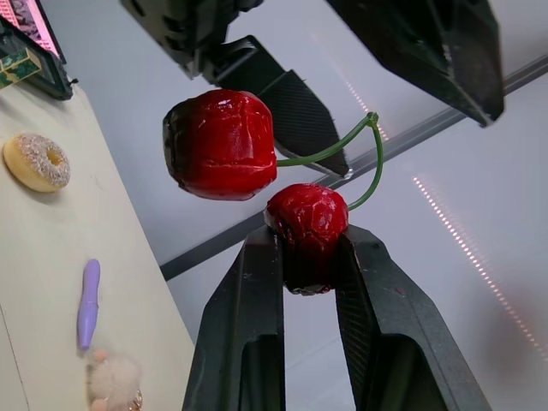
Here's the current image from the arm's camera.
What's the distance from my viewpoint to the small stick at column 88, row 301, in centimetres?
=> 36.8
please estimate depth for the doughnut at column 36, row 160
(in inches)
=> 15.1
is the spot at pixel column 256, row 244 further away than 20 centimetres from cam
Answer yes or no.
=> no
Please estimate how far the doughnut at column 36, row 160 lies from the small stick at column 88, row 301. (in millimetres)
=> 174
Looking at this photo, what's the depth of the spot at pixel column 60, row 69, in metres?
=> 0.599
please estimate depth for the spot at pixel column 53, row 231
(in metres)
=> 0.395
